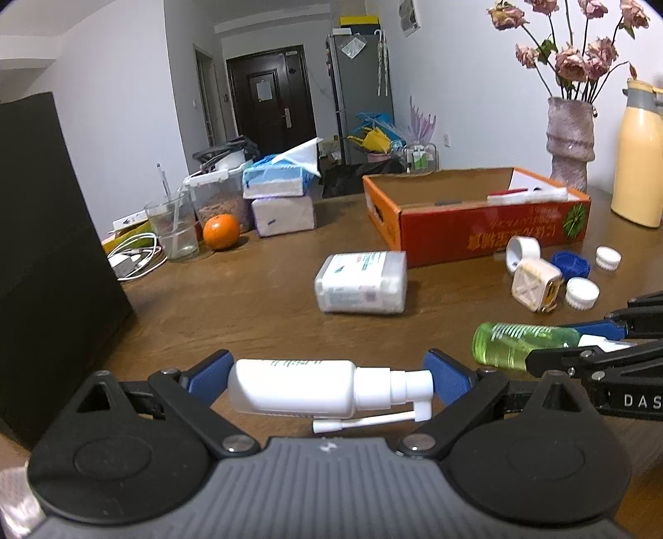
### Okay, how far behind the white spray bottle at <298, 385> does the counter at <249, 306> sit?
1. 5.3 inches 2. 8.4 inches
2. 8.4 inches

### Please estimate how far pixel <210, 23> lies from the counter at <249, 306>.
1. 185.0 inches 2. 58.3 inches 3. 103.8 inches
1. 185.0 inches

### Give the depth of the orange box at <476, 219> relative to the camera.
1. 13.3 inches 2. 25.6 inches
1. 13.3 inches

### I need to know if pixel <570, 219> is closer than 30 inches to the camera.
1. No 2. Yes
2. Yes

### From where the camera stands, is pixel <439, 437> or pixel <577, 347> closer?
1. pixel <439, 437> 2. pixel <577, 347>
1. pixel <439, 437>

